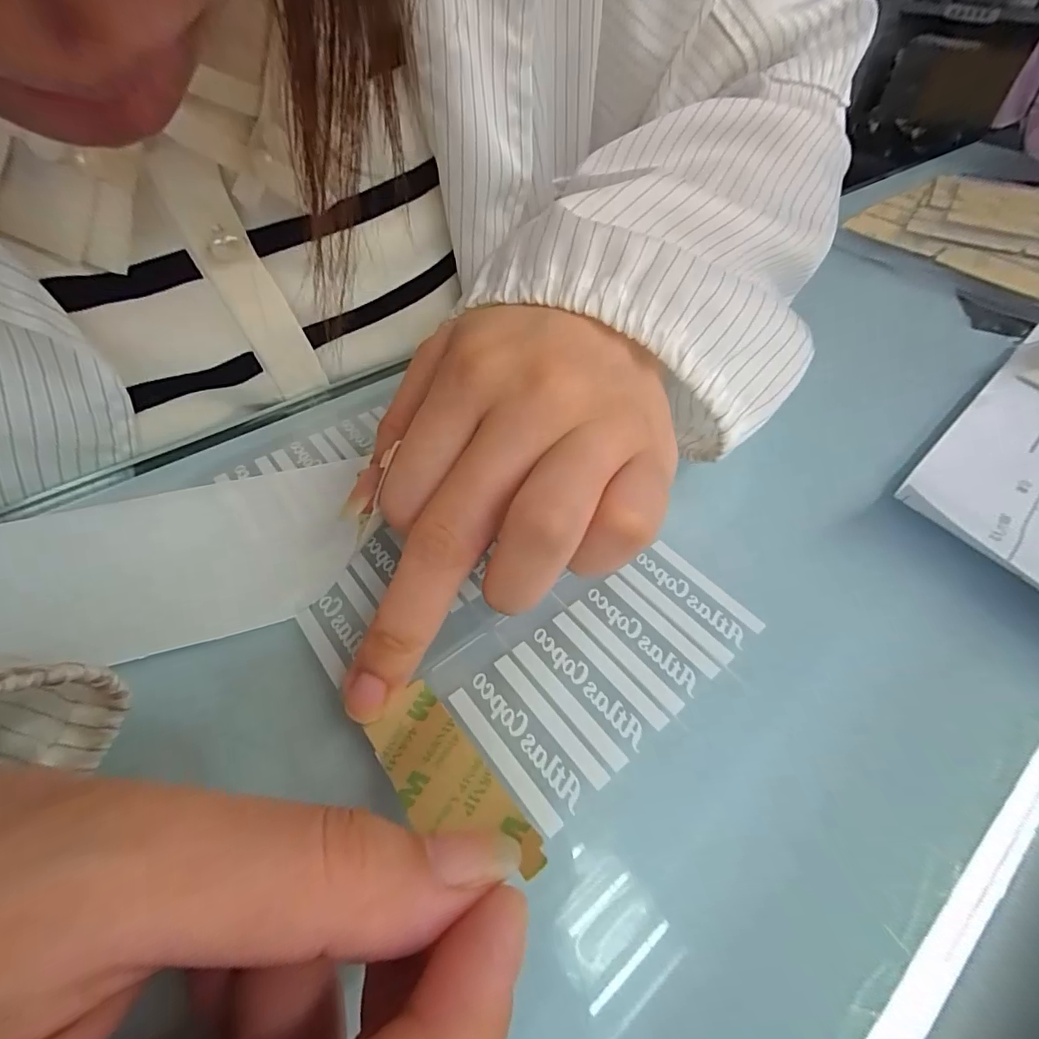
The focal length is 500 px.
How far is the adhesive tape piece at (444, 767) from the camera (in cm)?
11.2
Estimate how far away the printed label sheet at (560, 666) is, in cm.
14.1
